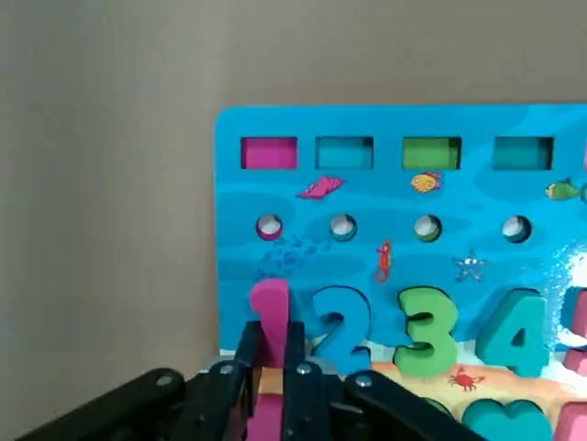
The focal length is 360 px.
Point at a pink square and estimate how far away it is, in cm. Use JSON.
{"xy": [261, 153], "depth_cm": 15.9}
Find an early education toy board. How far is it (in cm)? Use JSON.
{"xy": [423, 229], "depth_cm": 16.0}
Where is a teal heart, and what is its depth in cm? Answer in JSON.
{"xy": [518, 420], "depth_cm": 16.1}
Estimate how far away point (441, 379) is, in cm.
16.5
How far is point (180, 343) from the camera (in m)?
0.174
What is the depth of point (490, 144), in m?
0.153
